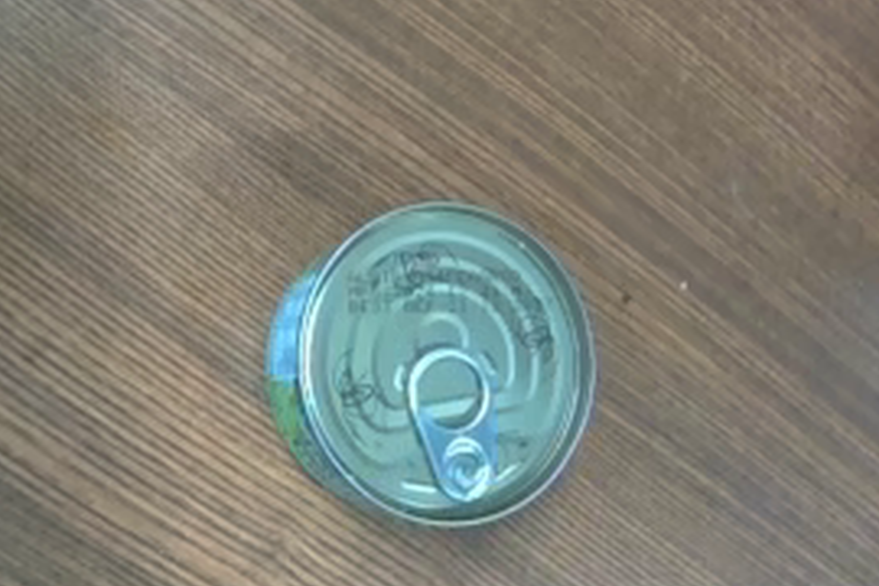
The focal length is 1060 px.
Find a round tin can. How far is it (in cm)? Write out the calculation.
Pixel: (431, 340)
Edges: (310, 475), (562, 269)
Apparent size = sqrt((562 - 310)**2 + (475 - 269)**2) = 325 px
Actual size ~ 7.9 cm
Distance = focal length * actual size / apparent size = 1060 * 7.9 / 325 = 25.8 cm
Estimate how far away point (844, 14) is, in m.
0.33
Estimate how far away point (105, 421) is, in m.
0.26
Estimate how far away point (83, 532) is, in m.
0.25
